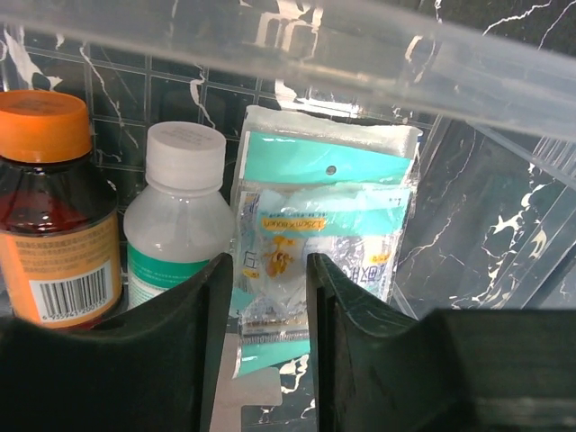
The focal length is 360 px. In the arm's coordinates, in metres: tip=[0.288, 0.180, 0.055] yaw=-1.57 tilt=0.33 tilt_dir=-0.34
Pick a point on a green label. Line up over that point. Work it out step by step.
Green label: pixel (163, 274)
Spot straight below the gripper: (267, 246)
Error right in the picture ≈ -0.043 m
Error up in the picture ≈ 0.000 m
Picture right, in the arm's axes = (cos(yaw), sin(yaw)) = (cos(-1.57), sin(-1.57)) = (0.001, -1.000)
Picture up, in the arm's axes = (-sin(yaw), cos(yaw)) = (1.000, 0.001)
Move = error right · picture right + error up · picture up = -0.043 · (0.001, -1.000) + 0.000 · (1.000, 0.001) = (0.000, 0.043) m
New position = tip + move = (0.288, 0.180) + (0.000, 0.043) = (0.288, 0.223) m
Length of the move = √(0.000² + 0.043²) = 0.043 m
Already lined up (within 0.02 m)? 0.043 ≥ 0.02, so no
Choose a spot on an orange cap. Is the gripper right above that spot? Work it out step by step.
Orange cap: pixel (45, 125)
Spot straight below the gripper: (267, 246)
Error right in the picture ≈ -0.071 m
Error up in the picture ≈ 0.058 m
Picture right, in the arm's axes = (cos(yaw), sin(yaw)) = (cos(-1.57), sin(-1.57)) = (0.001, -1.000)
Picture up, in the arm's axes = (-sin(yaw), cos(yaw)) = (1.000, 0.001)
Move = error right · picture right + error up · picture up = -0.071 · (0.001, -1.000) + 0.058 · (1.000, 0.001) = (0.058, 0.071) m
New position = tip + move = (0.288, 0.180) + (0.058, 0.071) = (0.346, 0.251) m
Length of the move = √(0.058² + 0.071²) = 0.092 m
Lined up (within 0.02 m)? 0.092 ≥ 0.02, so no
